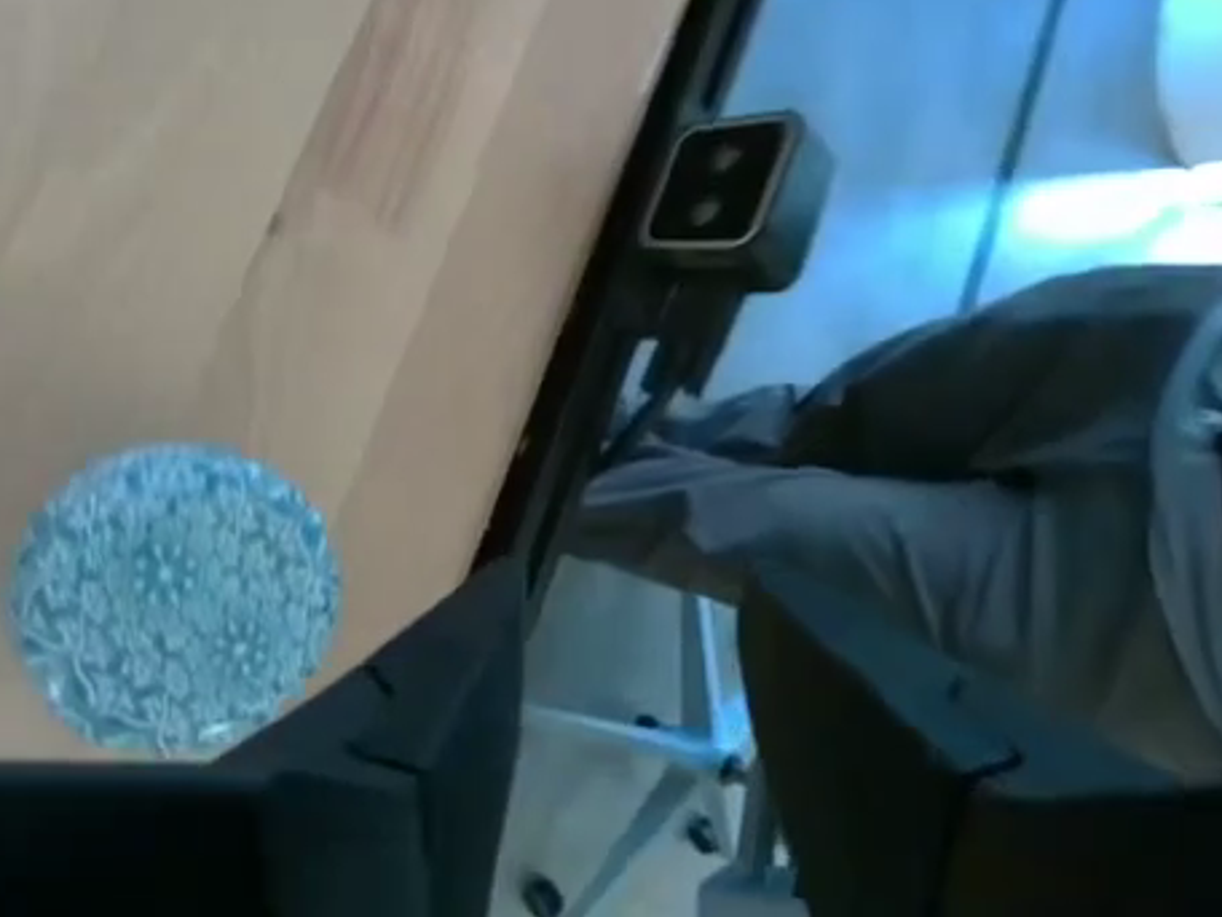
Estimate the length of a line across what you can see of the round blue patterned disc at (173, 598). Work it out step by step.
True span ≈ 6.3 cm
Edges: (15, 572), (335, 626)
Apparent span = √((335 - 15)² + (626 - 572)²) = 325 px
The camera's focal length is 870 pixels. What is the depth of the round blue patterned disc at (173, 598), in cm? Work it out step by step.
Distance = focal length × true span / apparent span = 870 × 6.3 / 325 = 16.9 cm
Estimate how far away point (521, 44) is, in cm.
25.2
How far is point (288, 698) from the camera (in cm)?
18.6
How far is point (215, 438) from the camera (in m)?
0.211
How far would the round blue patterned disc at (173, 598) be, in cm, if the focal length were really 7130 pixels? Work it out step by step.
Distance = focal length × true span / apparent span = 7130 × 6.3 / 325 = 138.2 cm
